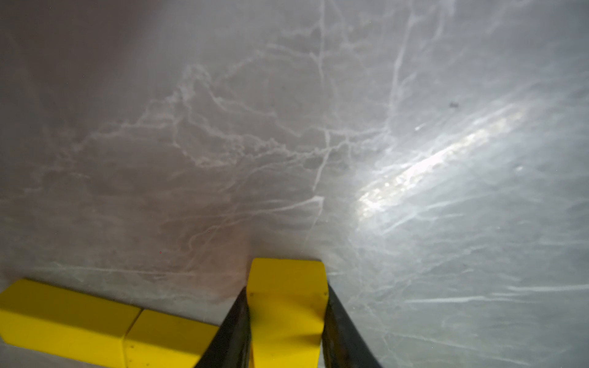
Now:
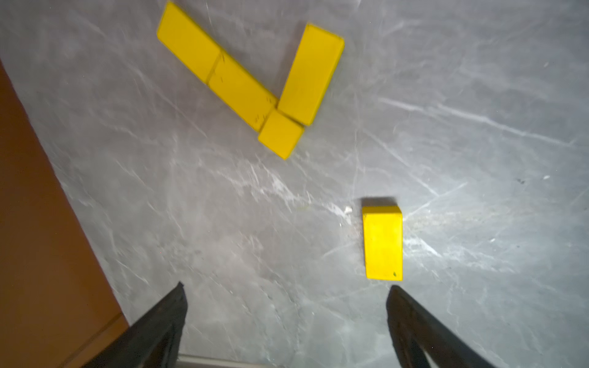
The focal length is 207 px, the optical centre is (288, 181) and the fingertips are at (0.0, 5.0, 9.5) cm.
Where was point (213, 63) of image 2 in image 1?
[122, 353]
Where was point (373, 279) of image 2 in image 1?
out of view
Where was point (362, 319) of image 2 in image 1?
out of view
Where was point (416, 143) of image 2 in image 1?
[482, 328]
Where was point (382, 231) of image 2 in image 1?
out of view
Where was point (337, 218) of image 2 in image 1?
out of view
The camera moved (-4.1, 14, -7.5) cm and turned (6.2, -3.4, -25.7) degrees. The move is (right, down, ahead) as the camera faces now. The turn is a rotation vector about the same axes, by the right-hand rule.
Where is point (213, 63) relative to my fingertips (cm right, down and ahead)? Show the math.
Same point in image 1: (122, 353)
Lens distortion: small
With the camera's turn undone = (122, 353) rotated by (-6.2, 3.4, 25.7) degrees = (67, 290)
Shift in y = 290 − 63 = 227 px
Pixels from centre = 290 − 181 = 109 px
Depth = (focal length × move down − pixels from centre × move ahead) ÷ shift = (207 × 14 − 109 × (-7.5)) ÷ 227 = (2898 − (-817.5)) ÷ 227 = 3715.5 ÷ 227 = 16.4 cm
Right of the camera ≈ -5.9 cm
Down from the camera ≈ -8.8 cm
From the fingertips = (right, down, depth) − fingertips = (-5.9, -8.8, 16.4) − (0.0, 5.0, 9.5) = (-5.9, -13.8, 6.9) cm
Between the fingers? no
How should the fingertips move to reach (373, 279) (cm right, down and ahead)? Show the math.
Same point in image 1: out of view, so can't triangulate
Depth ≈ 18.7 cm
Right of the camera ≈ 7.7 cm
Down from the camera ≈ 8.3 cm
From the fingertips = (right, down, depth) − fingertips = (7.7, 8.3, 18.7) − (0.0, 5.0, 9.5) = (7.7, 3.3, 9.2) cm
Between the fingers? no
